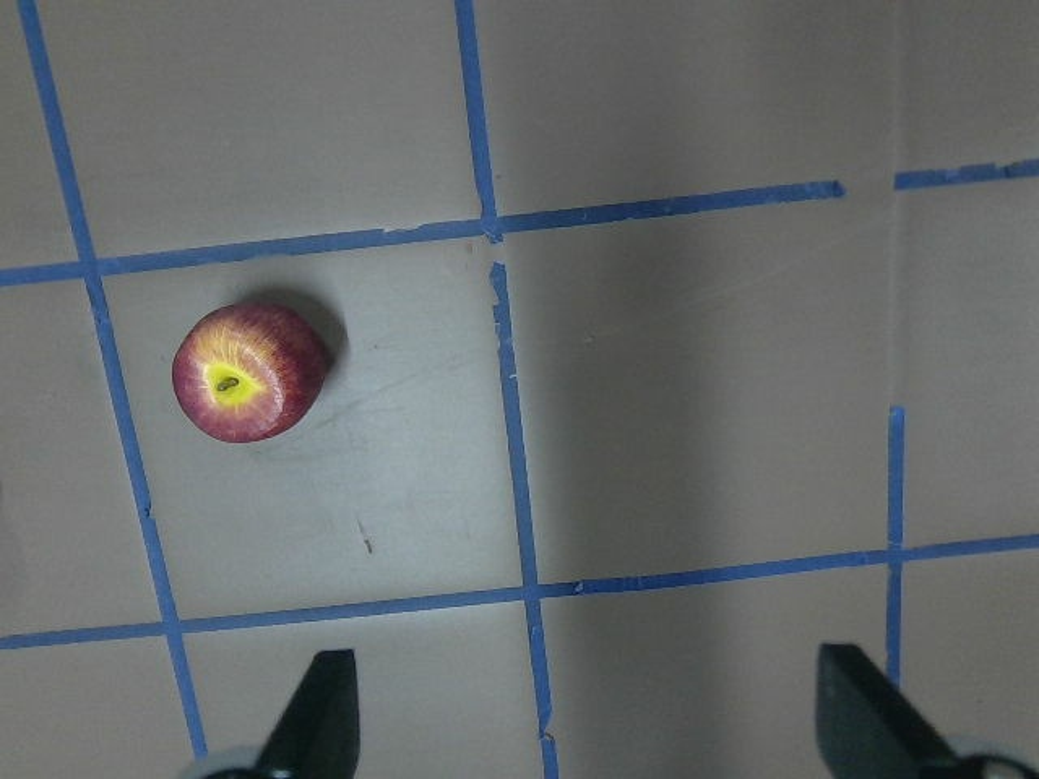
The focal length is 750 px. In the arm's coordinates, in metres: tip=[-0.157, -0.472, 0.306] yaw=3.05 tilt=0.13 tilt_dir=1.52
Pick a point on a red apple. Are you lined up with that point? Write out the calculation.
Red apple: at (250, 365)
Where the gripper would land: (541, 369)
Offset right in the picture ≈ -0.159 m
Offset up in the picture ≈ 0.015 m
Picture right, in the arm's axes = (cos(yaw), sin(yaw)) = (cos(3.05), sin(3.05)) = (-0.996, 0.091)
Picture up, in the arm's axes = (-sin(yaw), cos(yaw)) = (-0.091, -0.996)
Move = offset right × picture right + offset up × picture up = -0.159 × (-0.996, 0.091) + 0.015 × (-0.091, -0.996) = (0.157, -0.029) m
New position = tip + move = (-0.157, -0.472) + (0.157, -0.029) = (0.000, -0.501) m
Length of the move = √(0.157² + (-0.029)²) = 0.160 m
Lined up (within 0.02 m)? 0.160 ≥ 0.02, so no
